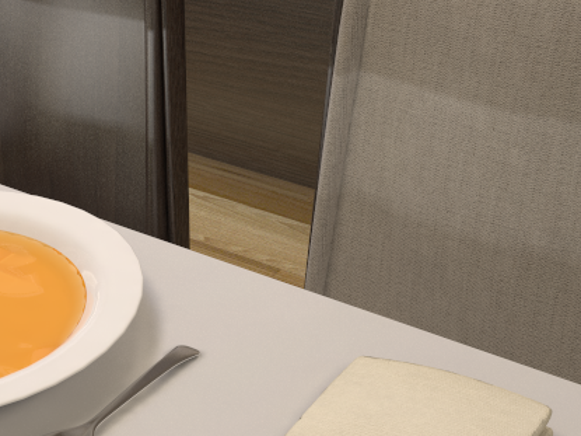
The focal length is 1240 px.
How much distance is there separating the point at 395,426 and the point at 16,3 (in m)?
0.94

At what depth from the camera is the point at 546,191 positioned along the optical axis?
4.14ft

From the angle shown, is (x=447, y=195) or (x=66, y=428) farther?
(x=447, y=195)

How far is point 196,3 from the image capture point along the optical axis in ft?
9.03

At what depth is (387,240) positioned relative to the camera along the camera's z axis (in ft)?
4.53

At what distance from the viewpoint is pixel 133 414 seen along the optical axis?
841 mm

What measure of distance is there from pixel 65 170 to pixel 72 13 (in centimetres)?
21

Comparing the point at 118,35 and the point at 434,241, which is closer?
the point at 434,241

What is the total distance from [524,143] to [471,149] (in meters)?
0.06

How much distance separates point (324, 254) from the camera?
4.67 feet

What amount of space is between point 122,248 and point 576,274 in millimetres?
519

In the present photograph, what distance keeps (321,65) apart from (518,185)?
1.42 meters

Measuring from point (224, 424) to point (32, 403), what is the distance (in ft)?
0.44

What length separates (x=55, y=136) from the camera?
1575 millimetres

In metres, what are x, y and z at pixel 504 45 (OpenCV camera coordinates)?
(0.21, -0.17, 1.24)

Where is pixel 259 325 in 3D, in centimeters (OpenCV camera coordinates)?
(-2, 8, 94)

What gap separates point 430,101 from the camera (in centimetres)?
130

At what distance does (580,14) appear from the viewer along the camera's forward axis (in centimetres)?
120

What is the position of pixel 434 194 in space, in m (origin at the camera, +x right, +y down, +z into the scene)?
(0.15, -0.03, 1.32)

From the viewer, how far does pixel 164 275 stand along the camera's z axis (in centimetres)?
100

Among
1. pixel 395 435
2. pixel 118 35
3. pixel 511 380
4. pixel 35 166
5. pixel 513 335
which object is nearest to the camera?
pixel 395 435

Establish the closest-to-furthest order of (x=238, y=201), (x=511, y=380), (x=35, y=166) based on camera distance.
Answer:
(x=511, y=380) < (x=35, y=166) < (x=238, y=201)

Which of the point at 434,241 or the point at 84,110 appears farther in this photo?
the point at 84,110
